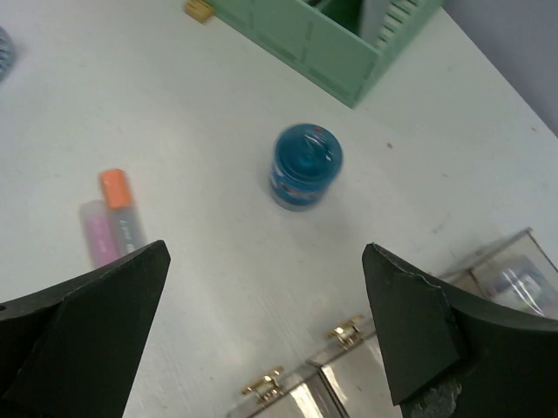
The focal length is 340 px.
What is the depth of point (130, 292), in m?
0.116
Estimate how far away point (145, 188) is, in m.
0.355
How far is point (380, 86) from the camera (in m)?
0.437
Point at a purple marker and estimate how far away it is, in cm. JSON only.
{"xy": [96, 221], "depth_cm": 33.7}
